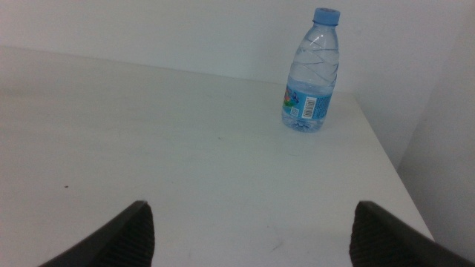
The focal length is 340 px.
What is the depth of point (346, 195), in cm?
38.0
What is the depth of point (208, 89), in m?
0.577
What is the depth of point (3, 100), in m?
0.458
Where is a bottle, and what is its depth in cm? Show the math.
Pixel: (314, 67)
Endpoints: (292, 64), (336, 75)
Apparent span = √((336 − 292)² + (75 − 64)²) = 45 px
True span ≈ 6.2 cm
Depth = focal length × true span ÷ apparent span = 340 × 6.2 ÷ 45 = 46.8 cm
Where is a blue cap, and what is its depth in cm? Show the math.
Pixel: (325, 17)
Endpoints: (314, 14), (338, 19)
Apparent span = √((338 − 314)² + (19 − 14)²) = 25 px
True span ≈ 3.1 cm
Depth = focal length × true span ÷ apparent span = 340 × 3.1 ÷ 25 = 42.2 cm
